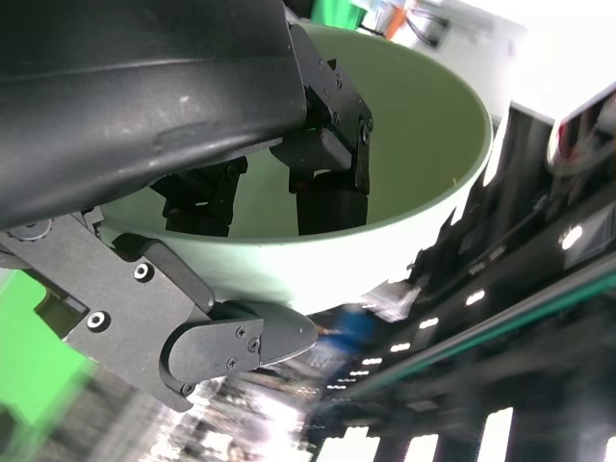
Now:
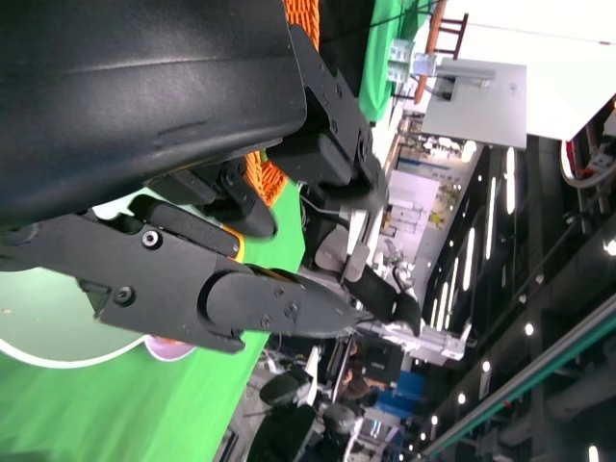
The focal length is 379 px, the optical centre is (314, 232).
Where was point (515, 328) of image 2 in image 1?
[459, 296]
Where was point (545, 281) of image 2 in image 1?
[498, 258]
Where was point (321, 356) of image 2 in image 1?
hidden
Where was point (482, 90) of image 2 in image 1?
[475, 46]
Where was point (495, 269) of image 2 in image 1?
[456, 237]
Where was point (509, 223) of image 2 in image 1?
[482, 194]
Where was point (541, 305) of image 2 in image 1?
[493, 277]
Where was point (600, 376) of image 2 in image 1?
[522, 354]
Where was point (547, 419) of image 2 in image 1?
[466, 381]
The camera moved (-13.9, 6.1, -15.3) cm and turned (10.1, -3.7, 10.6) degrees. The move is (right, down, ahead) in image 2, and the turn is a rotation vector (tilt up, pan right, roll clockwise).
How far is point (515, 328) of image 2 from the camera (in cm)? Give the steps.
Match in image 1: (459, 296)
Lens distortion: small
With the camera's turn undone = (459, 296) rotated by (-10.1, 3.7, -10.6) degrees = (511, 337)
Disparity in y = 337 - 328 = 9 px, too small to triangulate
Depth ~ 519.6 cm
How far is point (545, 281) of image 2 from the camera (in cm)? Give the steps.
Match in image 1: (498, 258)
Lens distortion: small
With the camera's turn undone = (498, 258) rotated by (-10.1, 3.7, -10.6) degrees = (541, 289)
Disparity in y = 289 - 281 = 8 px, too small to triangulate
Depth ~ 496.4 cm
